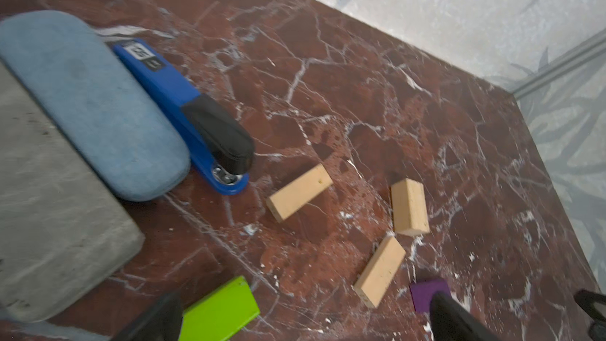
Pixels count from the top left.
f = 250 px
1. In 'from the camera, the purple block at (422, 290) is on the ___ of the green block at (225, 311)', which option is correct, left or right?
Right.
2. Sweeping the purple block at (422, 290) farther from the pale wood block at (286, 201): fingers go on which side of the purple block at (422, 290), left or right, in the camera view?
Left.
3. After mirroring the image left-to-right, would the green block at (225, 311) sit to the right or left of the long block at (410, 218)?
Right.
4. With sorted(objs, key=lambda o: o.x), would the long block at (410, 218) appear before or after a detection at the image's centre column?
After.
